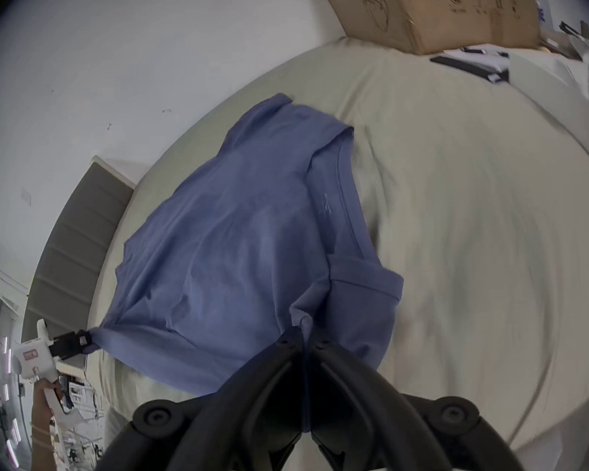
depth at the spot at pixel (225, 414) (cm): 4.4
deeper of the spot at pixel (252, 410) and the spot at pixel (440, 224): spot at pixel (440, 224)
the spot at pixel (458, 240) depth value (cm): 12.9
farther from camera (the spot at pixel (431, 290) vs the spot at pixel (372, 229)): spot at pixel (372, 229)
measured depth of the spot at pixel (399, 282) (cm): 13.8
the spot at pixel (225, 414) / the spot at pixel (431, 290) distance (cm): 14.3
